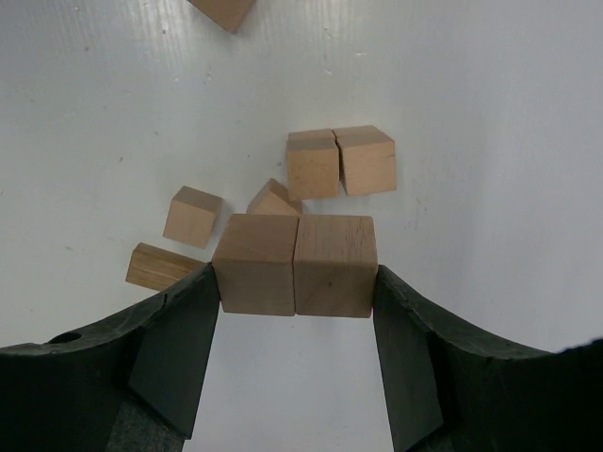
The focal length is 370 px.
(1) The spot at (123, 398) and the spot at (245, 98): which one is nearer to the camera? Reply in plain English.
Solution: Out of the spot at (123, 398) and the spot at (245, 98), closest to the camera is the spot at (123, 398).
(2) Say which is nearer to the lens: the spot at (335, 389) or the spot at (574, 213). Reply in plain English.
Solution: The nearer to the camera, of the spot at (335, 389) and the spot at (574, 213), is the spot at (574, 213).
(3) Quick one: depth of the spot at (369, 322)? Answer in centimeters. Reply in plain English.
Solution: Along the camera's viewing axis, the spot at (369, 322) is 33.2 cm out.
